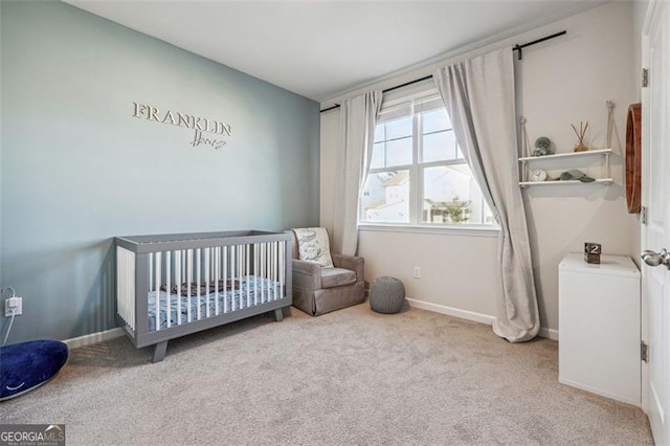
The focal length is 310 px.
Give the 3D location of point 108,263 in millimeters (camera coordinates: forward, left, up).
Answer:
(2469, 1822, -324)

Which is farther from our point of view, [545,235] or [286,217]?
[286,217]

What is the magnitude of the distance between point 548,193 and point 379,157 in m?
1.77

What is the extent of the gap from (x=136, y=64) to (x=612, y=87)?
3690 mm

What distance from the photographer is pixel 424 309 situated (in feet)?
10.5

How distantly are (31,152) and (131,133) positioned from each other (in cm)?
65

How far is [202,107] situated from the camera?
119 inches

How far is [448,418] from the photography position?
59.7 inches

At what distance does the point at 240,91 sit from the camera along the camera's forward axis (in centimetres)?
333

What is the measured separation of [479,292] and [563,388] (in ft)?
3.67

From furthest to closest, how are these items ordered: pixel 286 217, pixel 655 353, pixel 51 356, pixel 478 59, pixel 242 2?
1. pixel 286 217
2. pixel 478 59
3. pixel 242 2
4. pixel 51 356
5. pixel 655 353

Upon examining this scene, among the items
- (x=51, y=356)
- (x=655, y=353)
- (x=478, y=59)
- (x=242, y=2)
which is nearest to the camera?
(x=655, y=353)

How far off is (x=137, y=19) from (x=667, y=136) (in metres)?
3.35

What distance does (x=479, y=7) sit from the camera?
2279 millimetres

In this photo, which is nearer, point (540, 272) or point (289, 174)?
point (540, 272)

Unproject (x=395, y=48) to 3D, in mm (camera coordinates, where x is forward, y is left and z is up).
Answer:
(2850, -558, 1617)

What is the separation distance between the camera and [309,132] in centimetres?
411

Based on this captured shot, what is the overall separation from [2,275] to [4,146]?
86cm

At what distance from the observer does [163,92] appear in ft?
9.02

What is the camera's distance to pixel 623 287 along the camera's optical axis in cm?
165

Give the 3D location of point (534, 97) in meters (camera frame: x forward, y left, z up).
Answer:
(2.52, -1.63, 1.02)

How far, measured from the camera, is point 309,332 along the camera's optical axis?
261cm
